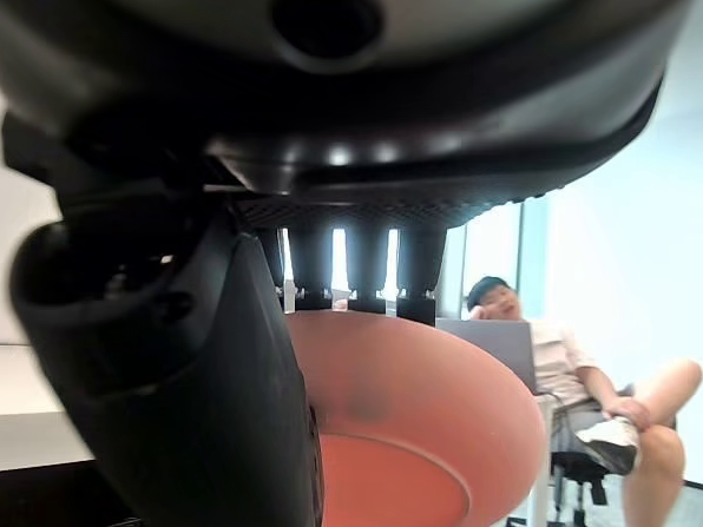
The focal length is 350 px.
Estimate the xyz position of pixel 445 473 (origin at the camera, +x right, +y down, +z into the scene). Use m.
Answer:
(0.032, 0.072, 0.120)

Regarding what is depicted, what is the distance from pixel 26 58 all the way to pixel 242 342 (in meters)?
0.046

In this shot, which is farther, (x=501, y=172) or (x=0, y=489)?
(x=0, y=489)

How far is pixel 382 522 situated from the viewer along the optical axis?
148 mm

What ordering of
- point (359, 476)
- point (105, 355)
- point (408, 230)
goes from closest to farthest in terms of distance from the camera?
point (105, 355) < point (408, 230) < point (359, 476)

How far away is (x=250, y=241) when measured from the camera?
63 mm

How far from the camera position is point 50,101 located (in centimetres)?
4.5

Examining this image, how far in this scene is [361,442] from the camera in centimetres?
12.5

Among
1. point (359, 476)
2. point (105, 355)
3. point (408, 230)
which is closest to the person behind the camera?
point (105, 355)

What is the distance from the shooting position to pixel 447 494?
0.128 metres

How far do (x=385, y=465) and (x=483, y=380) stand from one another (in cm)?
5.1

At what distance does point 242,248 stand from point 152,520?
0.163 ft

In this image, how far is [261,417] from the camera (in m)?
0.064

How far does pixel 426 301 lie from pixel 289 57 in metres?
0.111

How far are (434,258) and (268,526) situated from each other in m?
0.092

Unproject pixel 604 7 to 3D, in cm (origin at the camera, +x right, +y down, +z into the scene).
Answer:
(2.8, -2.8, 4.1)

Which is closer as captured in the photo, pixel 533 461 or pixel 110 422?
pixel 110 422

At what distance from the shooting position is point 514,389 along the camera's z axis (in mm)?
122

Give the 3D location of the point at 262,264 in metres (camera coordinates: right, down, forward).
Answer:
(-0.017, 0.000, 0.067)

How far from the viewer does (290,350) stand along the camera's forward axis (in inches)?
3.05

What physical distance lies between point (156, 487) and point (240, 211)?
0.048 meters

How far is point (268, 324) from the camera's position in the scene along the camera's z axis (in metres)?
0.067
